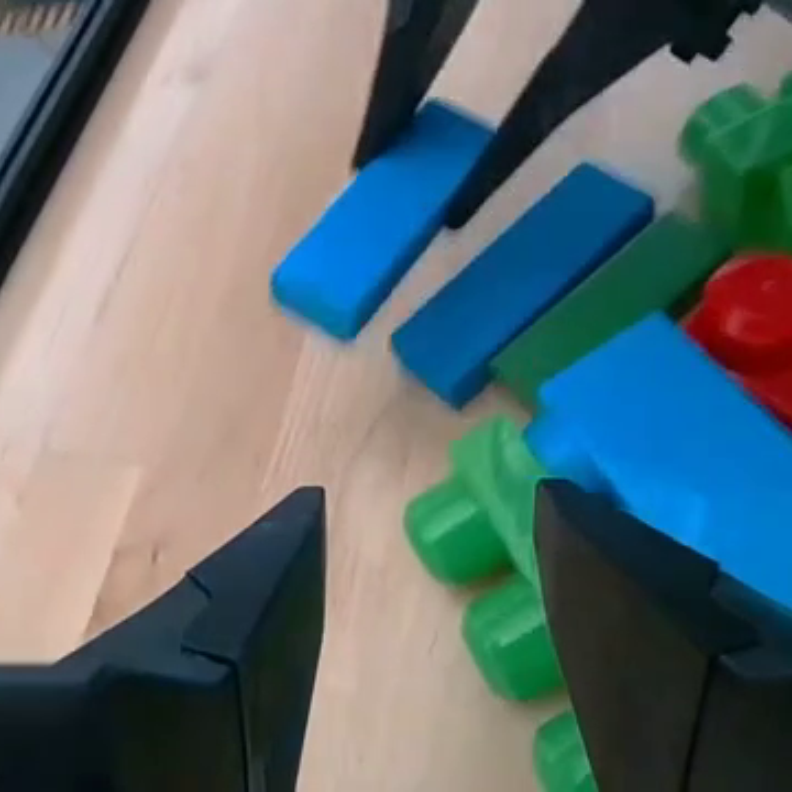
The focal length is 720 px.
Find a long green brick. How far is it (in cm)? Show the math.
Pixel: (652, 273)
Edge pixels: (513, 393), (707, 227)
Size in the image = sqrt((707 - 513)**2 + (393 - 227)**2) = 255 px
Real size ~ 7.5 cm
Depth = focal length * real size / size in the image = 720 * 7.5 / 255 = 21.2 cm
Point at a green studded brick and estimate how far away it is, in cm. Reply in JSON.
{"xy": [559, 751], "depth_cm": 14.9}
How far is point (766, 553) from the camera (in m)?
0.149
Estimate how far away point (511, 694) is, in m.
0.163
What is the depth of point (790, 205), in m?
0.187
